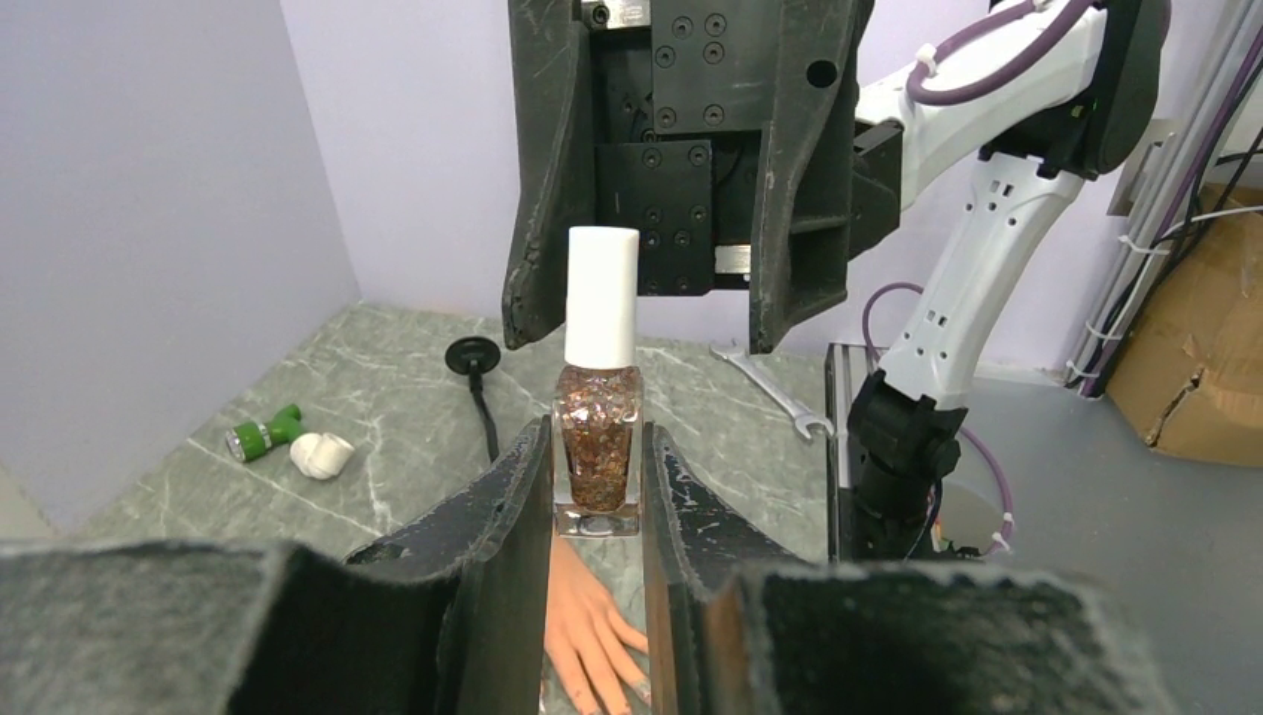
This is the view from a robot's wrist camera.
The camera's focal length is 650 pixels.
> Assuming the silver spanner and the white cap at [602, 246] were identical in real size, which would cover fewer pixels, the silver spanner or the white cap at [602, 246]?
the silver spanner
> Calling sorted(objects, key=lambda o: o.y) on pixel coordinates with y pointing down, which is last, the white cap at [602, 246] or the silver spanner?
the silver spanner
